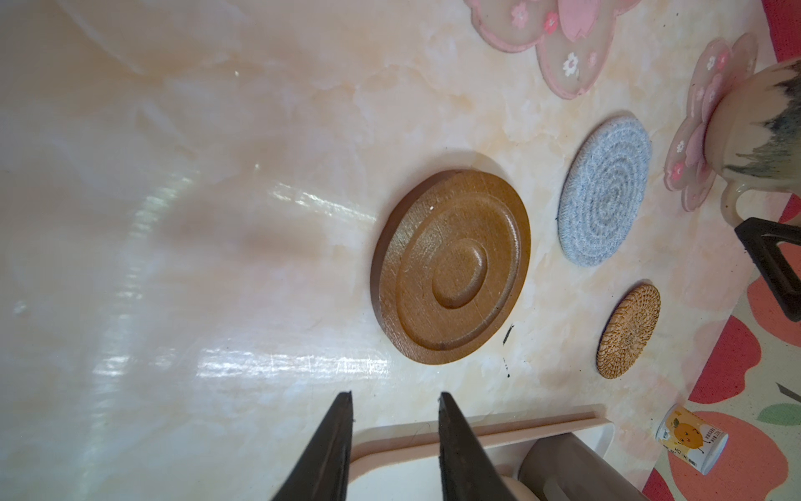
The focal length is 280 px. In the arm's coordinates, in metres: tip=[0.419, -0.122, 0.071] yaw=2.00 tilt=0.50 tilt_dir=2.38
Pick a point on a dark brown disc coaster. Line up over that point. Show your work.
Dark brown disc coaster: pixel (451, 268)
Going straight down, the gripper lands at: (339, 319)
Gap right in the image ≈ 0.064 m
Gap up in the image ≈ 0.018 m
Image right, in the arm's axes = (cos(yaw), sin(yaw)) = (cos(2.00), sin(2.00)) = (-0.416, 0.909)
Image up, in the arm's axes = (-sin(yaw), cos(yaw)) = (-0.909, -0.416)
Move = gap right × image right + gap up × image up = 0.064 × (-0.416, 0.909) + 0.018 × (-0.909, -0.416) = (-0.043, 0.051) m
Goal = tip + move = (0.419, -0.122) + (-0.043, 0.051) = (0.376, -0.071) m
Length of the move = √((-0.043)² + 0.051²) = 0.067 m
Lined up before moving (within 0.02 m)? 0.067 ≥ 0.02, so no
